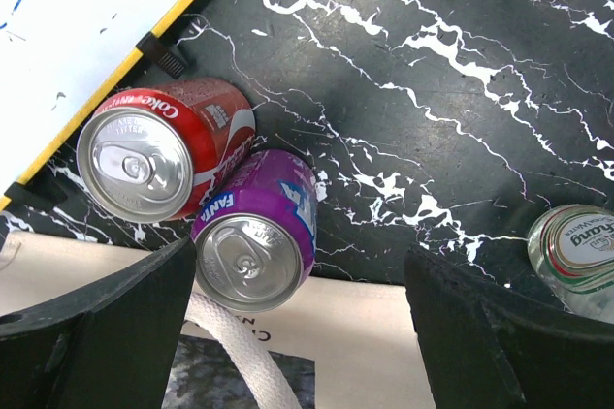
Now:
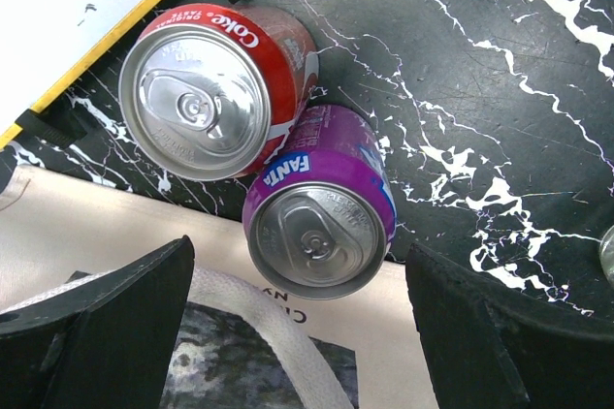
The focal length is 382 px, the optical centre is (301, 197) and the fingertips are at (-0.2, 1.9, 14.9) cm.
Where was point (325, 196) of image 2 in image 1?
[247, 224]
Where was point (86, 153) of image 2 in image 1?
[69, 214]
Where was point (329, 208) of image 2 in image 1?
[251, 234]
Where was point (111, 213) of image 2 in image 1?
[94, 265]
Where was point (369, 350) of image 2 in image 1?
[326, 358]
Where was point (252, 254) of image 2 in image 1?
[199, 279]
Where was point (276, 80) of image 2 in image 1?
[196, 140]
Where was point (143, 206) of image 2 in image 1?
[122, 256]
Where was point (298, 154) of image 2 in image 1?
[225, 193]
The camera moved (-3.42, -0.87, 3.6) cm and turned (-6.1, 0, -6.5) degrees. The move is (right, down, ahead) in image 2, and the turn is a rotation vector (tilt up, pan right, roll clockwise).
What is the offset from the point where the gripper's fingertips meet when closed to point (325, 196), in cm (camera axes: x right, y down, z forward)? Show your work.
Match in image 1: (247, 224)
Lens distortion: small
With the camera's turn undone = (247, 224) rotated by (6.1, 0, 6.5) degrees = (247, 177)
Parallax in x = 247 - 325 = -78 px
Pixels from centre = 247 - 301 = -54 px
Depth = (focal length × move right - pixels from centre × move ahead) / parallax = (382 × (-3.42) - (-54) × 3.6) / (-78) = (-1306.44 - (-194.4)) / (-78) = -1112.04 / (-78) = 14.3 cm
Right of the camera = (x - centre x) × depth / focal length = (325 - 301) × 14.3 / 382 = 0.9 cm
Down from the camera = (y - centre y) × depth / focal length = (196 - 197) × 14.3 / 382 = 0.0 cm
From the fingertips = (right, down, depth) - fingertips = (0.9, 0.0, 14.3) - (-0.2, 1.9, 14.9) = (1.1, -1.9, -0.6) cm
Between the fingers? maybe
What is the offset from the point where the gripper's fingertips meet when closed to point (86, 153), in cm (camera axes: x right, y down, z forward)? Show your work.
Match in image 1: (69, 214)
Lens distortion: small, but the parallax is too slight for a reliable depth
Depth ≈ 27.4 cm
Right of the camera ≈ -15.6 cm
Down from the camera ≈ -3.2 cm
From the fingertips = (right, down, depth) - fingertips = (-15.6, -3.2, 27.4) - (-0.2, 1.9, 14.9) = (-15.4, -5.1, 12.5) cm
Between the fingers? no
